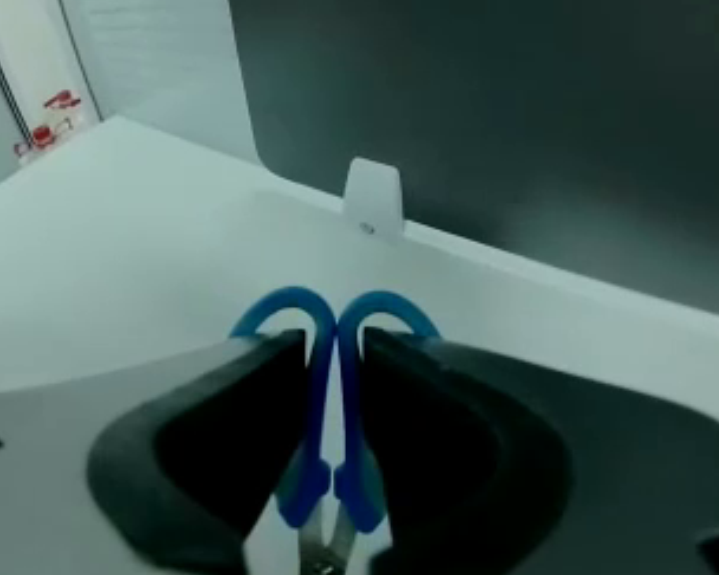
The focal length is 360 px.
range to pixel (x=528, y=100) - 0.138 m.
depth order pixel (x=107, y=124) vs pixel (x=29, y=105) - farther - Pixel (x=29, y=105).
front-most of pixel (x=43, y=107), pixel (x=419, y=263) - Pixel (x=419, y=263).
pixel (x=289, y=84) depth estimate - 0.188 m.
